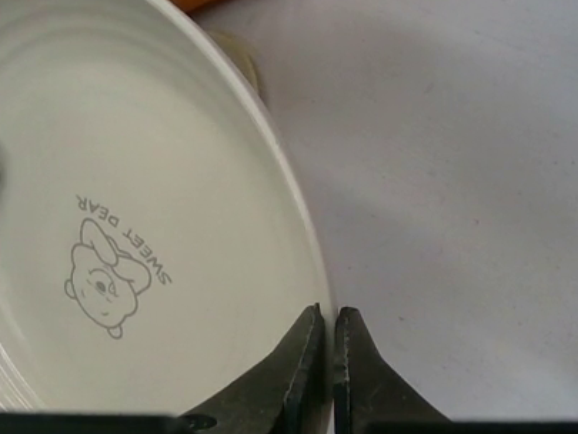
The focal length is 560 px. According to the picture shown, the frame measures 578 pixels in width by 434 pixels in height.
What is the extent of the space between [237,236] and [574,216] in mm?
189

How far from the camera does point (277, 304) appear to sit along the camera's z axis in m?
0.166

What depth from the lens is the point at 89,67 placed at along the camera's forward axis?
18.3 cm

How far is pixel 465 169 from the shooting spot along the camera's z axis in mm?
310

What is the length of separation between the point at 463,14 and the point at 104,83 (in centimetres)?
23.3

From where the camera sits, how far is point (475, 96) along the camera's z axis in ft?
1.037

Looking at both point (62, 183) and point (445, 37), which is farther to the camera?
point (445, 37)

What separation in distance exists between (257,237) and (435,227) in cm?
17.4

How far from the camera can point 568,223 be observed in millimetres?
271

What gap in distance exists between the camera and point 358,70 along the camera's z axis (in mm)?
368

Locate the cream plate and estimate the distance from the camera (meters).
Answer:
[99, 179], 0.194 meters

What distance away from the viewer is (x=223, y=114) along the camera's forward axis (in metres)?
0.161

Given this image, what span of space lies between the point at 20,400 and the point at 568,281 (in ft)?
0.820

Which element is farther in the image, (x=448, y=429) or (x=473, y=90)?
(x=473, y=90)

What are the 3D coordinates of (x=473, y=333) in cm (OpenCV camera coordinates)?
(9.9, 6.2, 28.8)

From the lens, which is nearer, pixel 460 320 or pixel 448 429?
pixel 448 429

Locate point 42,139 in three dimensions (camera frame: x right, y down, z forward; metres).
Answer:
(-0.083, -0.026, 0.203)

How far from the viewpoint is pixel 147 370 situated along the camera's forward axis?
19.8cm
